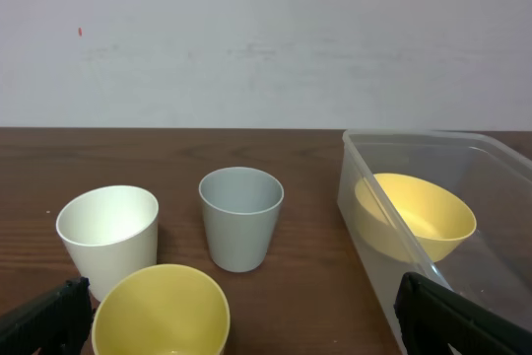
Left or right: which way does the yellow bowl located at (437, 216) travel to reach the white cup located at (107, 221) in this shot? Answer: left
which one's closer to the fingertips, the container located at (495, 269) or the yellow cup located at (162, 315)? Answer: the yellow cup
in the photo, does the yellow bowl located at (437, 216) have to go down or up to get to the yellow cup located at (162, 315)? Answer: down
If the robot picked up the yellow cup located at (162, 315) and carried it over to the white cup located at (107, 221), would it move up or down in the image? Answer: up
